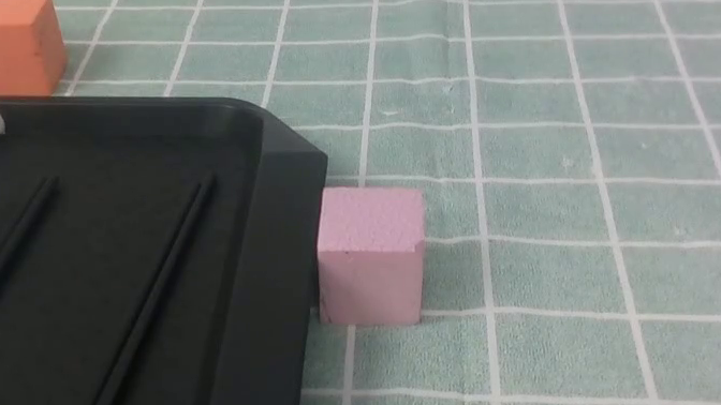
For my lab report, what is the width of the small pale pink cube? Roughly 3.4 cm.
